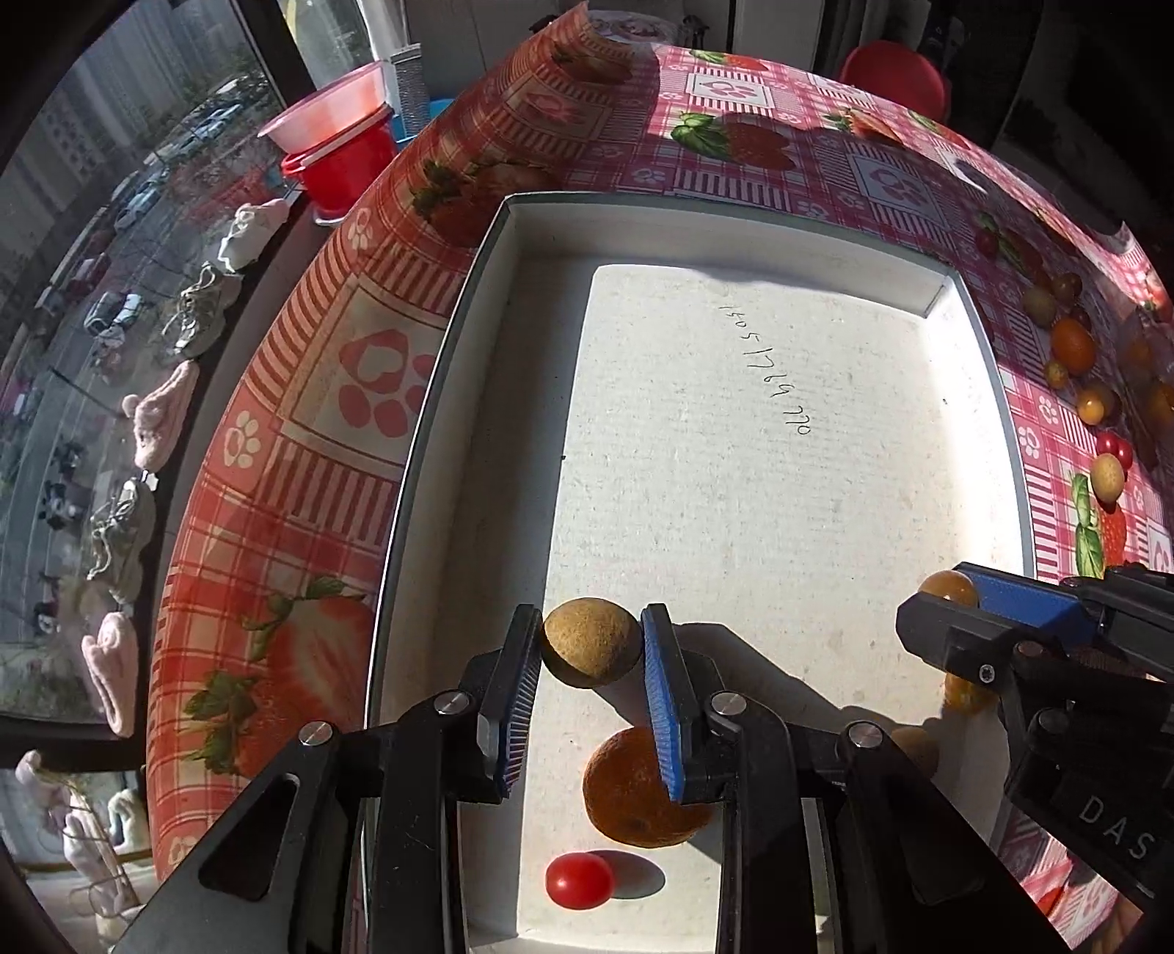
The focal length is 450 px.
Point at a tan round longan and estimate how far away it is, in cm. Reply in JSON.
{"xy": [591, 641], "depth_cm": 10.6}
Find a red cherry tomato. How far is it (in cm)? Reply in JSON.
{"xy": [580, 881], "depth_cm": 9.8}
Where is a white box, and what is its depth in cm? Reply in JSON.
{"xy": [734, 213], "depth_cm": 15.3}
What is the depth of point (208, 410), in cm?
70.7
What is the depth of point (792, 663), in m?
0.130
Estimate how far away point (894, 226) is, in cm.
19.8
